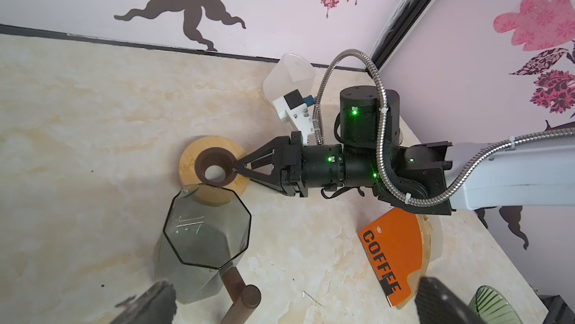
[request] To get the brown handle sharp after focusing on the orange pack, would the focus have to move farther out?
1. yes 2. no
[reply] 2
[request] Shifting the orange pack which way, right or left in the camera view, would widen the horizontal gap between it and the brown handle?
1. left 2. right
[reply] 2
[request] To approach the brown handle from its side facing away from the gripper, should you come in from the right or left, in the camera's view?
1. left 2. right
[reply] 1
